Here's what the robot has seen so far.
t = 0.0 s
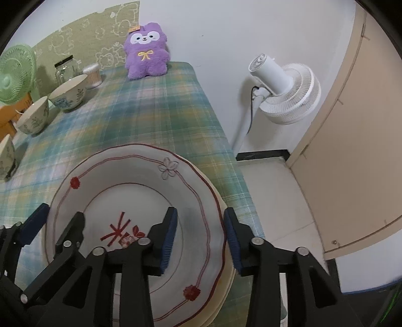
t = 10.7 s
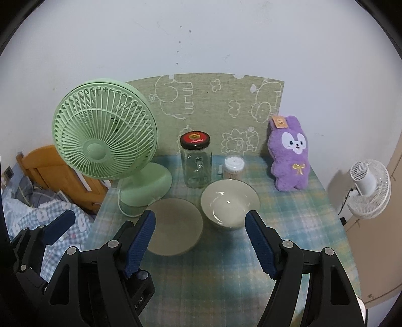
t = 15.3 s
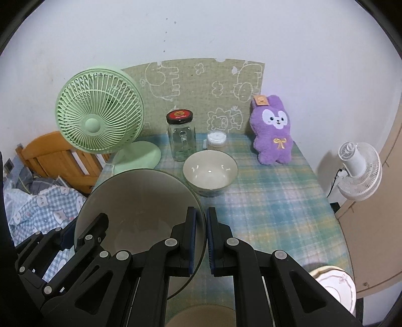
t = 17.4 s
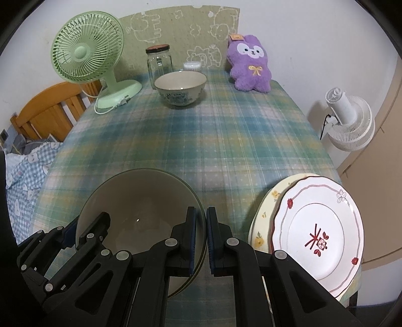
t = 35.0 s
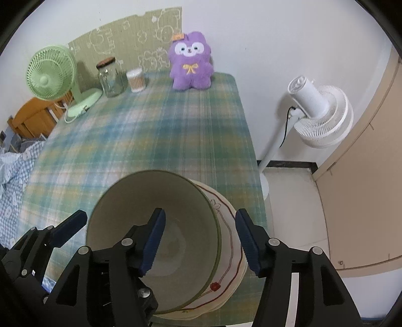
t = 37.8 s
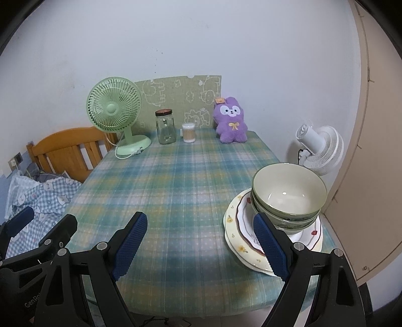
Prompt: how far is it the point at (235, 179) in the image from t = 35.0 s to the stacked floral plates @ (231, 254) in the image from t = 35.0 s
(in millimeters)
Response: About 143 millimetres, straight-line.

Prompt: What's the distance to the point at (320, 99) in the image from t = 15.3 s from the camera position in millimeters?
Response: 412 millimetres, roughly.

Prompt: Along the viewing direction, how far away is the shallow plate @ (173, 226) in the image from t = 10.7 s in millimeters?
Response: It's about 297 millimetres away.

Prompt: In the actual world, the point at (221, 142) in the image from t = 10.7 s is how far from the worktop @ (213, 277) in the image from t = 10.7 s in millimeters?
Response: ~386 millimetres

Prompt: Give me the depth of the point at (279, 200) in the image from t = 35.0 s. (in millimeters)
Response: 997 millimetres from the camera.

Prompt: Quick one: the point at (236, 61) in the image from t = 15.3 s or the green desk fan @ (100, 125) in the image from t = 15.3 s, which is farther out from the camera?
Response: That's the point at (236, 61) in the image from t = 15.3 s.

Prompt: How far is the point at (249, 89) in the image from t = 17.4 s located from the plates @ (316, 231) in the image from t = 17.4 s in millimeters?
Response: The distance is about 412 millimetres.

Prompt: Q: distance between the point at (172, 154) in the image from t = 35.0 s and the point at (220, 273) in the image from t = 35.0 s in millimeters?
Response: Roughly 232 millimetres in a straight line.

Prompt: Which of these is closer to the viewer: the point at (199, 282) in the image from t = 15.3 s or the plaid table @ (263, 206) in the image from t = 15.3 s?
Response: Closer: the point at (199, 282) in the image from t = 15.3 s

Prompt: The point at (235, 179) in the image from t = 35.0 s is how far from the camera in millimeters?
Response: Around 278 millimetres.

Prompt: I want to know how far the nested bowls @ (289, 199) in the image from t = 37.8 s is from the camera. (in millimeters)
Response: 240 millimetres or so.

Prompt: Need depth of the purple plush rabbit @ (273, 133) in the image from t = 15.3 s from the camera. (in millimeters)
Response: Depth: 402 millimetres.

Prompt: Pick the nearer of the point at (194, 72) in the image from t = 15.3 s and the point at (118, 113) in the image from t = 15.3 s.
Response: The point at (118, 113) in the image from t = 15.3 s is nearer.

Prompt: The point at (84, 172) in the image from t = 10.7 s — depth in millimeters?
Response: It's about 245 millimetres away.

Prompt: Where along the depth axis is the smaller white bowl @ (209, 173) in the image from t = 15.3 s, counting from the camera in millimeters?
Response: I'd say 384 millimetres.

